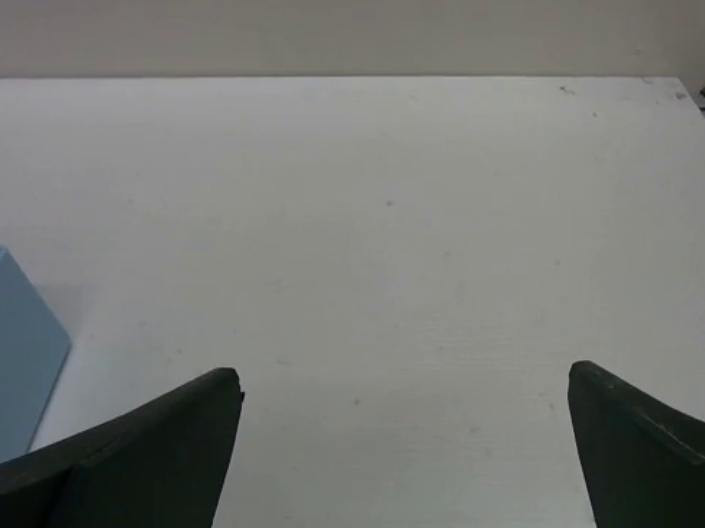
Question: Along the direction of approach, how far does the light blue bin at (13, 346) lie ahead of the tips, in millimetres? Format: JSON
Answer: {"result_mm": 68}

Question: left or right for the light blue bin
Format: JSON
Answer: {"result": "left"}

